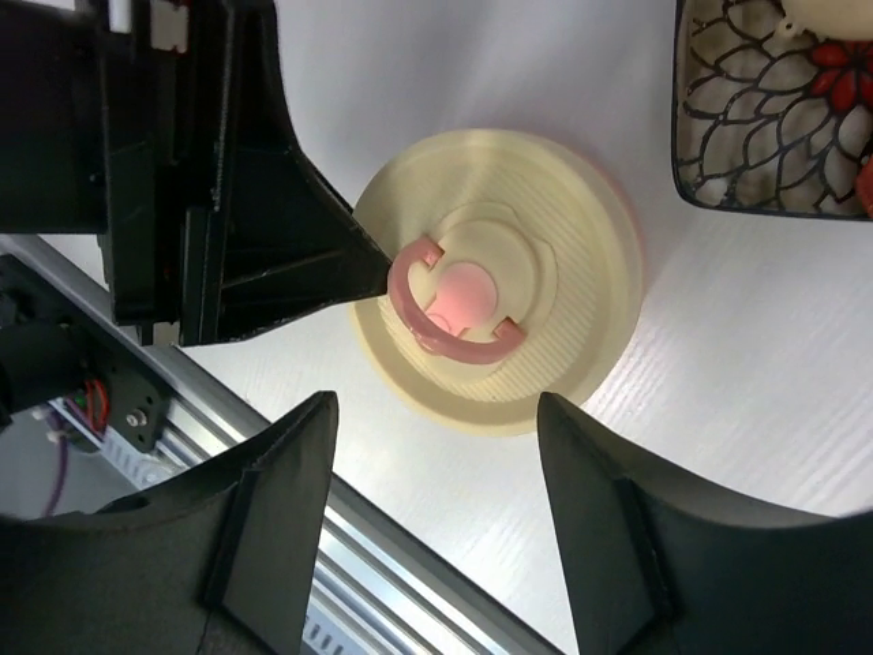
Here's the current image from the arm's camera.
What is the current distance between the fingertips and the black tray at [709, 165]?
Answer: Around 133 mm, I'd say.
